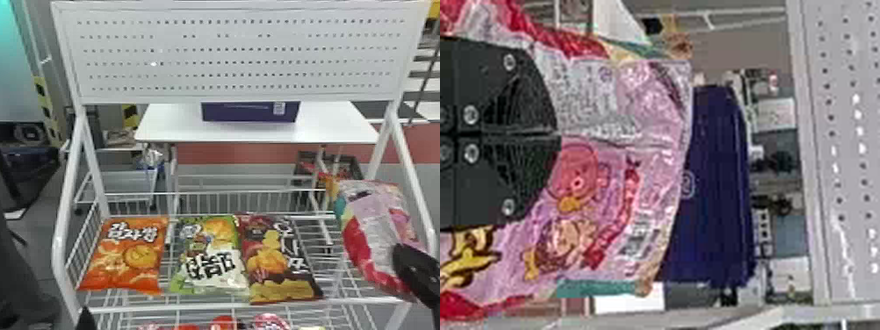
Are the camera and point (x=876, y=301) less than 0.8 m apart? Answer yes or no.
Yes

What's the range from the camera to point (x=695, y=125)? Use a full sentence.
Relative to the camera, point (x=695, y=125) sits at a depth of 1.4 m.

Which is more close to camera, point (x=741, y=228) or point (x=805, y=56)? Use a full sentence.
Between point (x=741, y=228) and point (x=805, y=56), the one closer to the camera is point (x=805, y=56).

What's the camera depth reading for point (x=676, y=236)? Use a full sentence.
The camera depth at point (x=676, y=236) is 1.3 m.

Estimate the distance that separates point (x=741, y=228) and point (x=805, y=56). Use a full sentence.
distance from point (x=741, y=228) to point (x=805, y=56) is roughly 0.8 m

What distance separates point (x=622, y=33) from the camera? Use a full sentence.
In camera coordinates, point (x=622, y=33) has a depth of 1.5 m.

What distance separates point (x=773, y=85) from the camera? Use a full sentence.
The camera sees point (x=773, y=85) at a depth of 7.2 m.

